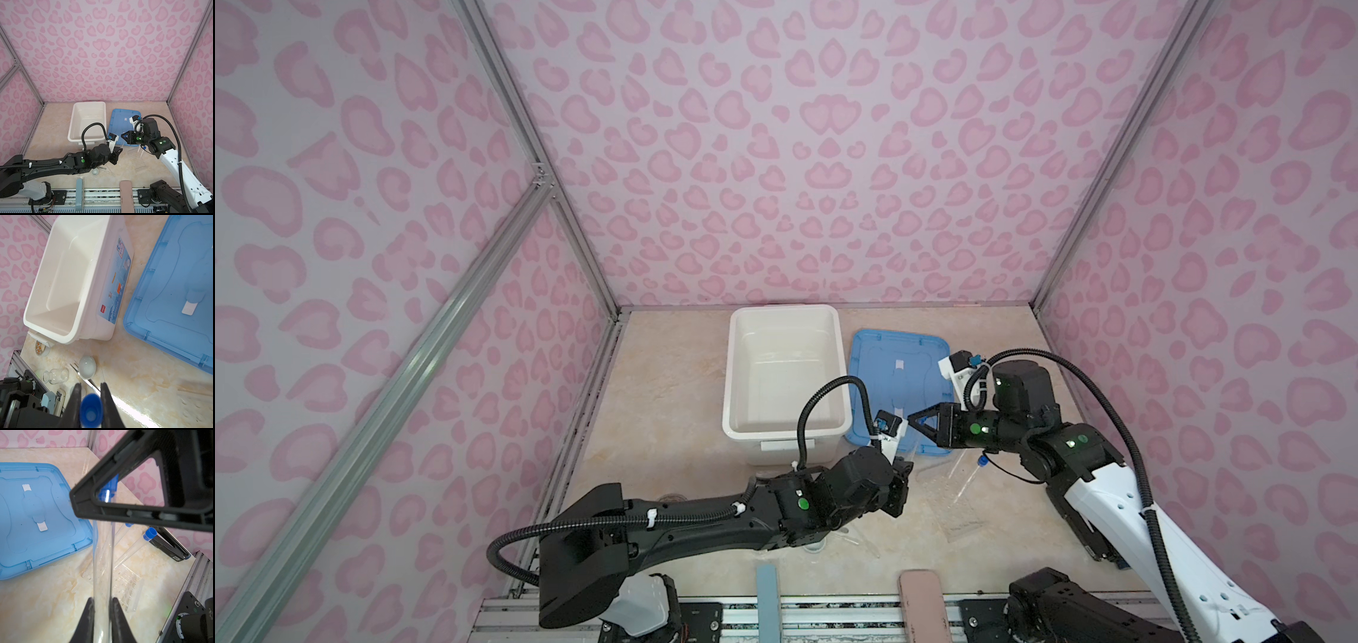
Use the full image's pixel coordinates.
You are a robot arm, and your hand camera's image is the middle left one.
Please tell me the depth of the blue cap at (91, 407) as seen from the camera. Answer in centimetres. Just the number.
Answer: 7.2
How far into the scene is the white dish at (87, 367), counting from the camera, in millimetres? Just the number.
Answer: 358
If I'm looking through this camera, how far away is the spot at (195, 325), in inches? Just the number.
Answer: 10.3
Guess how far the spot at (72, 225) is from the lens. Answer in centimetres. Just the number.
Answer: 35.7
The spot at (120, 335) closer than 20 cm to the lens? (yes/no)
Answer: no
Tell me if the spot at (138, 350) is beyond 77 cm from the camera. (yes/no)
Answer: no
